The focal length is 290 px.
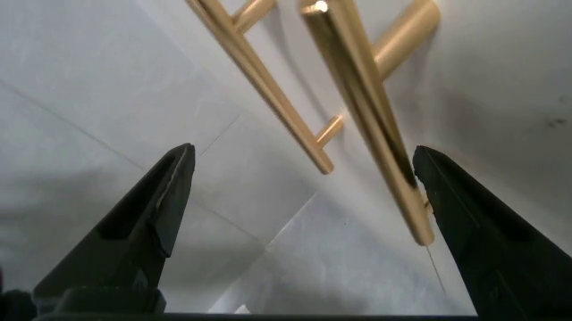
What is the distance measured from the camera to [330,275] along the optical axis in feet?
2.506

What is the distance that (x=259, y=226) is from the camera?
829 mm

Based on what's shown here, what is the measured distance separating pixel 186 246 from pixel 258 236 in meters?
0.206

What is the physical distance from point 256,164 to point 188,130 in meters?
0.192

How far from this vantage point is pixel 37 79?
0.438m

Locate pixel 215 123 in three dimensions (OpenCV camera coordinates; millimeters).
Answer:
(-146, -75, 615)

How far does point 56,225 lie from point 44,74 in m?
0.287

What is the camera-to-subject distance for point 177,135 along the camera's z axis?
1.924 feet

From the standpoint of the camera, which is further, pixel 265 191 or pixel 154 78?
pixel 265 191

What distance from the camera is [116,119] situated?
518 millimetres

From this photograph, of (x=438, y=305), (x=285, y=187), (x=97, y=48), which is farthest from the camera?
(x=285, y=187)

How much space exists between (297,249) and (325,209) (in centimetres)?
14.3

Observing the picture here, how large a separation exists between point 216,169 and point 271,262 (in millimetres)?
365

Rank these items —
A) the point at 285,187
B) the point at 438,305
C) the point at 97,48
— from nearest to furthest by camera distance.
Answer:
the point at 97,48 < the point at 438,305 < the point at 285,187

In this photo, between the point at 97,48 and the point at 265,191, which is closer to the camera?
the point at 97,48

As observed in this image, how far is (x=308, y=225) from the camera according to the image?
34.22 inches

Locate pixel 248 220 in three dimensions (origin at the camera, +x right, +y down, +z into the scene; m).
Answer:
(-0.099, 0.167, 0.797)

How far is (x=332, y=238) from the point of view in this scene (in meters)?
0.812

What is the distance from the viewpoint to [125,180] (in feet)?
1.894

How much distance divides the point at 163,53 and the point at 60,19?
14.3 centimetres

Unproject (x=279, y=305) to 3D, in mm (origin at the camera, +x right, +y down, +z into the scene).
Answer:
(-17, 397, 791)

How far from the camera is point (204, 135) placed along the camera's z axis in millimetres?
615

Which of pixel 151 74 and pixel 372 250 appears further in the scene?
pixel 372 250
